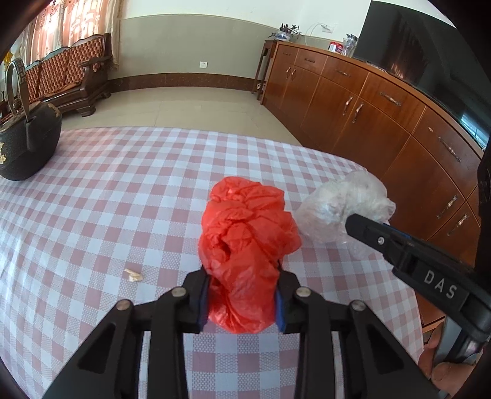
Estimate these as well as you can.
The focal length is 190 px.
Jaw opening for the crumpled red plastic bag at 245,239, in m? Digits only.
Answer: 0.047
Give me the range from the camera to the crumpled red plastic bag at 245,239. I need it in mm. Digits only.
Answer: 91
